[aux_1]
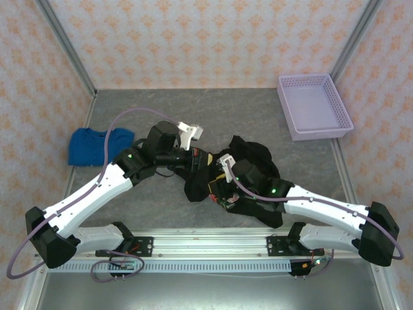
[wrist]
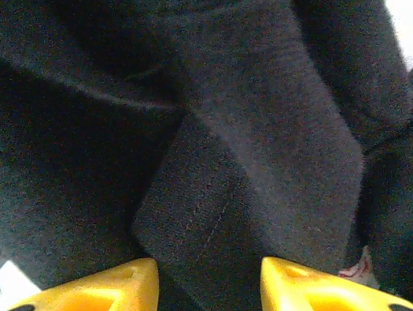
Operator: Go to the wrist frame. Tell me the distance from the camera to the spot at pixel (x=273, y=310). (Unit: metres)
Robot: 0.077
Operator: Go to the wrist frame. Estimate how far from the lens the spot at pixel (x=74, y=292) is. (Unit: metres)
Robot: 0.070
